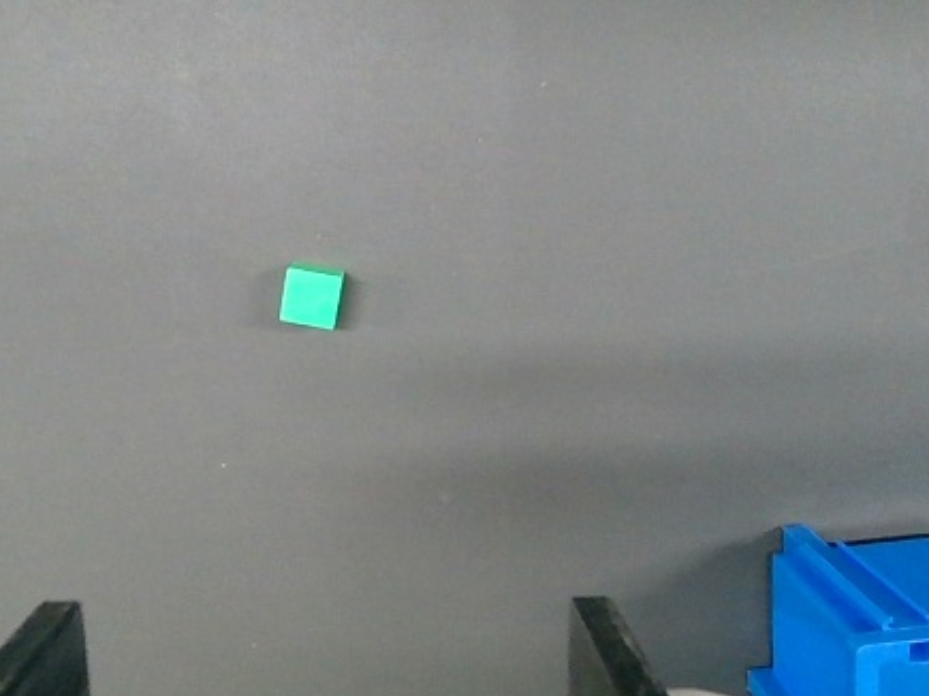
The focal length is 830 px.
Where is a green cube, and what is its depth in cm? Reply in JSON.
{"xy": [312, 295], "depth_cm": 55.7}
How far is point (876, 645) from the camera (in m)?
0.459
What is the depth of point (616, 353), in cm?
57.4
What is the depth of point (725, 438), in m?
0.586
